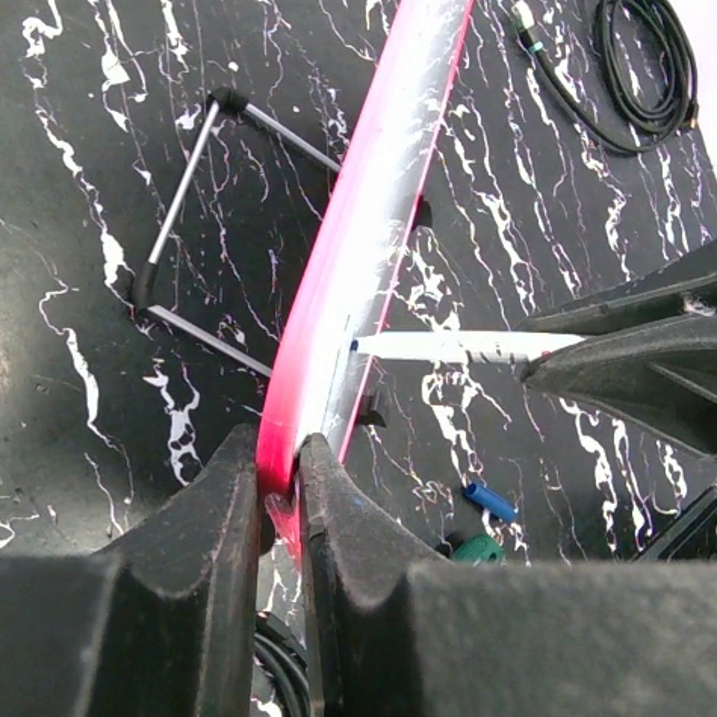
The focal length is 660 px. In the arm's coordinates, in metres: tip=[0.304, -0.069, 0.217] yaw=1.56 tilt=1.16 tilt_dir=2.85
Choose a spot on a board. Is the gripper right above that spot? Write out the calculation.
Board: at (350, 271)
Where the gripper would land: (60, 466)
Offset right in the image ~ -0.009 m (measured parallel to the ground, though from here the point appears right of the landing spot)
Offset up in the image ~ 0.026 m
Image right, in the arm's axes = (cos(yaw), sin(yaw)) = (cos(1.56), sin(1.56)) = (0.011, 1.000)
Image up, in the arm's axes = (-sin(yaw), cos(yaw)) = (-1.000, 0.011)
Move = offset right * image right + offset up * image up = -0.009 * (0.011, 1.000) + 0.026 * (-1.000, 0.011) = (-0.026, -0.009) m
Target = tip + move = (0.304, -0.069) + (-0.026, -0.009) = (0.278, -0.078) m
Distance to move = sqrt((-0.026)**2 + (-0.009)**2) = 0.028 m
Lined up (within 0.02 m)? 0.028 >= 0.02, so no
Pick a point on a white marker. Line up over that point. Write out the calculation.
White marker: at (457, 347)
Where the gripper would land: (60, 466)
Offset right in the image ~ 0.072 m
Offset up in the image ~ 0.032 m
Image right, in the arm's axes = (cos(yaw), sin(yaw)) = (cos(1.56), sin(1.56)) = (0.011, 1.000)
Image up, in the arm's axes = (-sin(yaw), cos(yaw)) = (-1.000, 0.011)
Move = offset right * image right + offset up * image up = 0.072 * (0.011, 1.000) + 0.032 * (-1.000, 0.011) = (-0.031, 0.072) m
Target = tip + move = (0.304, -0.069) + (-0.031, 0.072) = (0.273, 0.003) m
Distance to move = sqrt((-0.031)**2 + 0.072**2) = 0.078 m
Lined up to begin with (within 0.02 m)? 0.078 >= 0.02, so no
